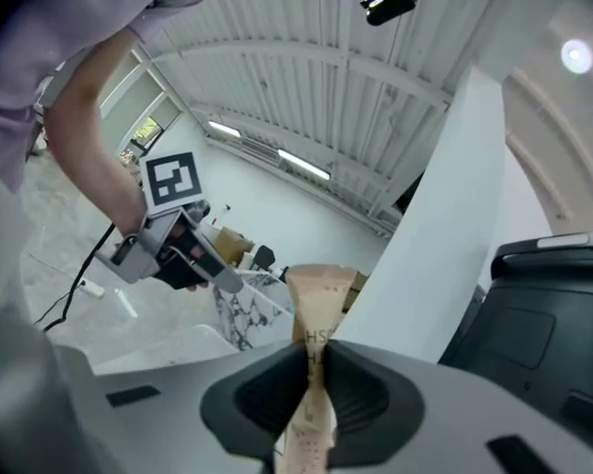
(1) nearer the camera? the printed packet or point (431, 137)
Answer "skip" if you can't see it.
Solution: printed packet
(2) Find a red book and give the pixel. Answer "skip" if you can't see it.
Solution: skip
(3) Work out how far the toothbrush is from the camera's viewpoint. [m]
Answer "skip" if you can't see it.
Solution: skip
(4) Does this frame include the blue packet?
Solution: No.
